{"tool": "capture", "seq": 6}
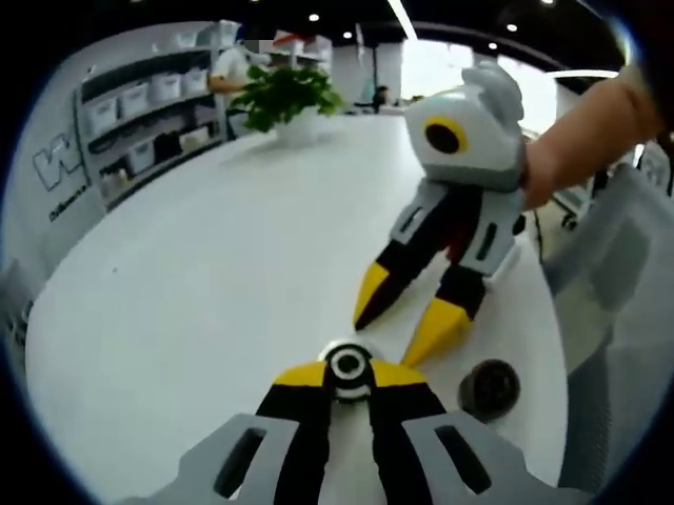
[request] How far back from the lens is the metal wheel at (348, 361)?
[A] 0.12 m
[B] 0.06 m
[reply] [A] 0.12 m
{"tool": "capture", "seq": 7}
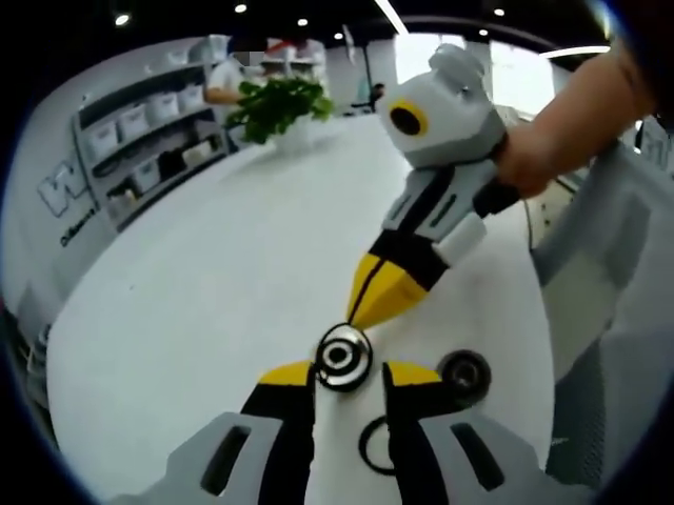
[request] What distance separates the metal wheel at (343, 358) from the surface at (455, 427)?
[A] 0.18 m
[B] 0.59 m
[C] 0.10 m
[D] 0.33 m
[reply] [C] 0.10 m
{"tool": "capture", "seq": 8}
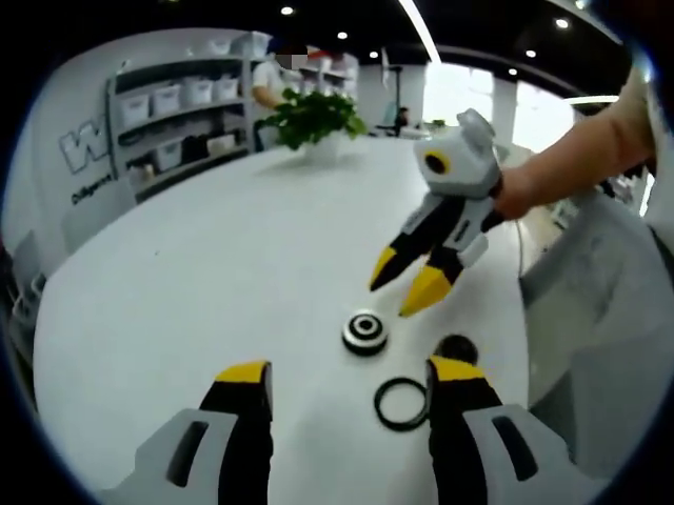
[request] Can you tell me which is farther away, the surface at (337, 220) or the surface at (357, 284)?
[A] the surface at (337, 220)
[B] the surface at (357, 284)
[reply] [A] the surface at (337, 220)
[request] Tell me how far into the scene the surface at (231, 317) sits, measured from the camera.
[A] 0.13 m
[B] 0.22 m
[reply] [B] 0.22 m
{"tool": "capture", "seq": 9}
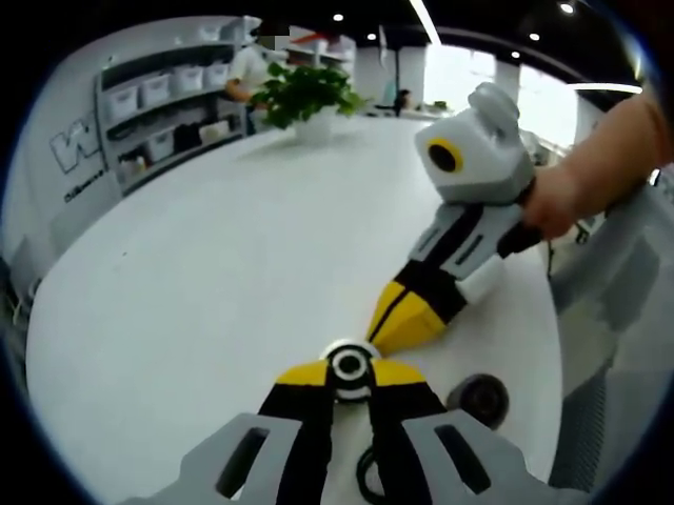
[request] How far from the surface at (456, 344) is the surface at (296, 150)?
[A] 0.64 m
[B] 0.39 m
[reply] [A] 0.64 m
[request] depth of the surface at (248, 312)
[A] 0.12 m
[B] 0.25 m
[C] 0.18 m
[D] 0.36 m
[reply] [C] 0.18 m
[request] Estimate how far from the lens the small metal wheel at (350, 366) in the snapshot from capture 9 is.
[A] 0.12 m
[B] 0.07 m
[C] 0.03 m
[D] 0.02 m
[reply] [A] 0.12 m
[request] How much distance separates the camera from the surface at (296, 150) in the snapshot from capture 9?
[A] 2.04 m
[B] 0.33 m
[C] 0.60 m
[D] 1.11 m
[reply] [C] 0.60 m
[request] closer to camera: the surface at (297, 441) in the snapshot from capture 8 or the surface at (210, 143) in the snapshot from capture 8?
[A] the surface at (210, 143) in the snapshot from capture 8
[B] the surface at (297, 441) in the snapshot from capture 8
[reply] [B] the surface at (297, 441) in the snapshot from capture 8
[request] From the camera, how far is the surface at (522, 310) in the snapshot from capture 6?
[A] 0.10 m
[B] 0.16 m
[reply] [B] 0.16 m
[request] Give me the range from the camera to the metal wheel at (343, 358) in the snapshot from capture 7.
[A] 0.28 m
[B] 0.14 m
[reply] [B] 0.14 m
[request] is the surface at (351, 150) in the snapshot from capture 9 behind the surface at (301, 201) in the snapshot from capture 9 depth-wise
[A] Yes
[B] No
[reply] [A] Yes
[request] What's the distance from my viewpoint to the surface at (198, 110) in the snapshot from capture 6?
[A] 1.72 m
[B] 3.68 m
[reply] [A] 1.72 m
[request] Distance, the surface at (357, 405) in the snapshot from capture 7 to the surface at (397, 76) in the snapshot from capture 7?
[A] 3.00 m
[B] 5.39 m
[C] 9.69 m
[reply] [B] 5.39 m
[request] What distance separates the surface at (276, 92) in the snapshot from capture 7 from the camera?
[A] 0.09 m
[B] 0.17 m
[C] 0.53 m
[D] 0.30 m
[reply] [C] 0.53 m
